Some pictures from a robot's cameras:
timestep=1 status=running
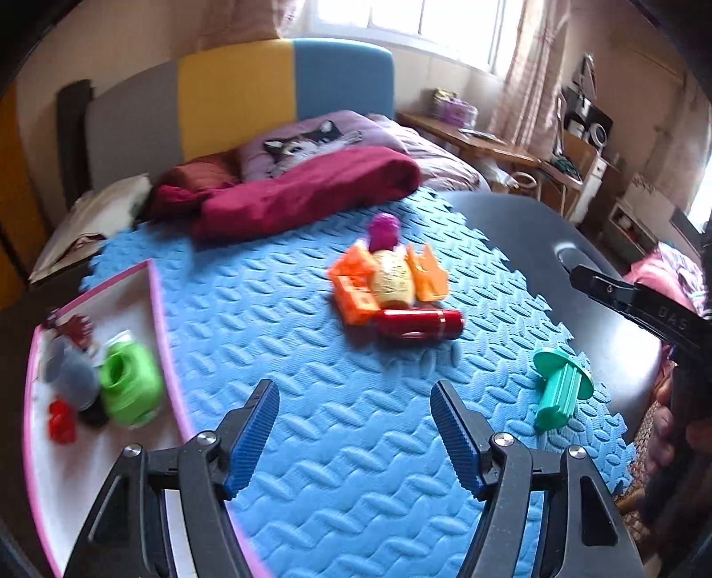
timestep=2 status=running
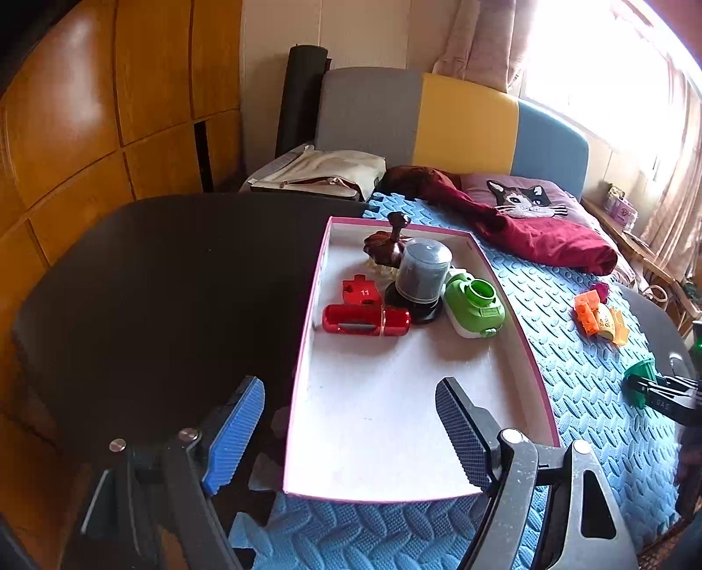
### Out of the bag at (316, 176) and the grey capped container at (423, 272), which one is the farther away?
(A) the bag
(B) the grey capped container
A

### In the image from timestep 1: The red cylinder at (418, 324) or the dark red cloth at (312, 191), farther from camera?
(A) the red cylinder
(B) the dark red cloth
B

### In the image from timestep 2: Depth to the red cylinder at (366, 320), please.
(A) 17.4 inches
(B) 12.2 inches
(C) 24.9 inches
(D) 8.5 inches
D

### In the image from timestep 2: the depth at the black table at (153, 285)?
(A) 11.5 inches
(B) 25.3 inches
A

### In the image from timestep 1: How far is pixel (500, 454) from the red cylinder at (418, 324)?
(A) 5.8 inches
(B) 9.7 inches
A

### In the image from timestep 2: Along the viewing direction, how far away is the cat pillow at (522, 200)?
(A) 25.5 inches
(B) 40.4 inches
A

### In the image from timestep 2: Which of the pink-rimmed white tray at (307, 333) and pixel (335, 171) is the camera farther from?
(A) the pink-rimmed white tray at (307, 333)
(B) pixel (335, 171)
B

